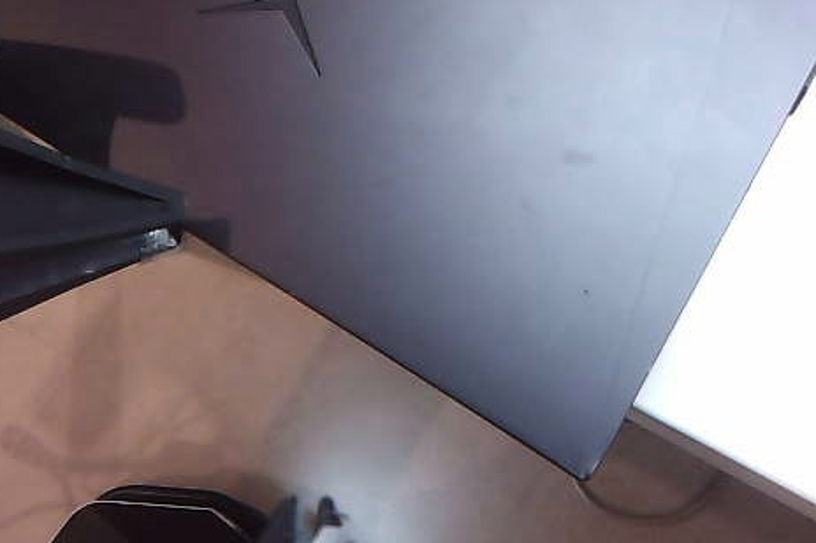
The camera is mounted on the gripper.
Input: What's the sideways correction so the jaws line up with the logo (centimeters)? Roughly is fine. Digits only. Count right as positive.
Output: -3
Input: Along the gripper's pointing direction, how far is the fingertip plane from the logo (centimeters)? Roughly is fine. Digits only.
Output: 25
